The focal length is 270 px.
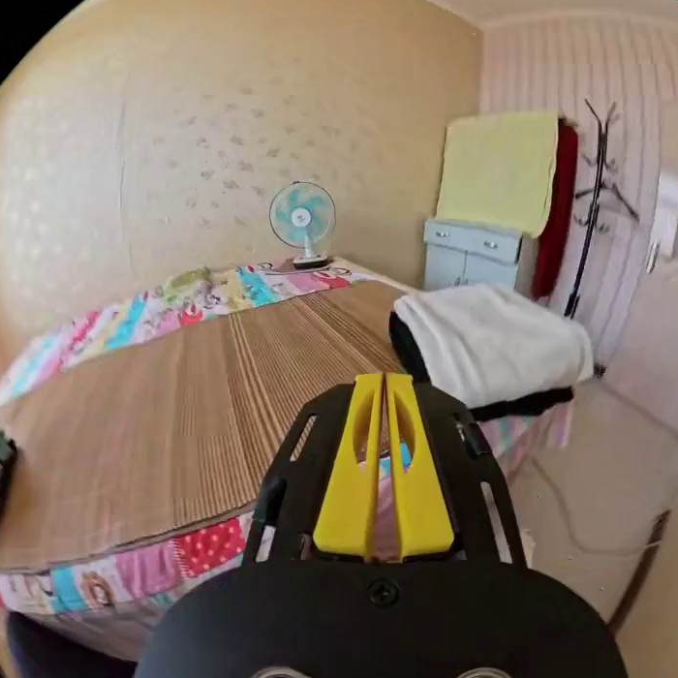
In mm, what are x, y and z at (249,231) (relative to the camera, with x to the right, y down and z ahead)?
(-582, -689, 1671)

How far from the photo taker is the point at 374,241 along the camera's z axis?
1.984 meters

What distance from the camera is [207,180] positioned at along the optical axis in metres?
1.449

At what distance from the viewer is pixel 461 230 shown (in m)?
1.743

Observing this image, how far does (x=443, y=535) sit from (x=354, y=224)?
202.7 centimetres

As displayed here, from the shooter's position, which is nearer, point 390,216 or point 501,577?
point 501,577

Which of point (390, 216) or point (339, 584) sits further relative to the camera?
point (390, 216)

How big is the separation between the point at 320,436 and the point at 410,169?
2.235 metres

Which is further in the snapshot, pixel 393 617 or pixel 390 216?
pixel 390 216

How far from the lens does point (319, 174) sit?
165.8 centimetres

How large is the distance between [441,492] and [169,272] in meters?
1.935

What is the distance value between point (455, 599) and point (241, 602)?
0.043 metres

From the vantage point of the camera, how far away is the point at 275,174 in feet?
5.158

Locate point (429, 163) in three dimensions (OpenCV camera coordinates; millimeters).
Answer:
(639, -1401, 1839)

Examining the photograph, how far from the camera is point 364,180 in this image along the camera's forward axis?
1769mm

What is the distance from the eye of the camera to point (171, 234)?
149.9cm

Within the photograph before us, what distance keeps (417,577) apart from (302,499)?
37 mm

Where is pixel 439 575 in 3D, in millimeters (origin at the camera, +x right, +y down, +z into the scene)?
(18, 46, 37)

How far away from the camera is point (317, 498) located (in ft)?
0.212

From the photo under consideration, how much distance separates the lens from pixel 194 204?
147.9cm

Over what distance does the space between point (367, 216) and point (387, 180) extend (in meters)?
0.313
